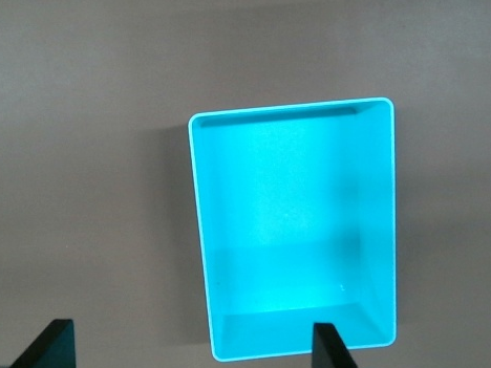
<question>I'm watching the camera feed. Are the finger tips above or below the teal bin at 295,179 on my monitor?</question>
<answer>Below</answer>
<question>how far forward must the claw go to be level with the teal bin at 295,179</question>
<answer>43.0 centimeters</answer>
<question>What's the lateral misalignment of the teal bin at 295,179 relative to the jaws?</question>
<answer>Right: 11.8 centimeters</answer>
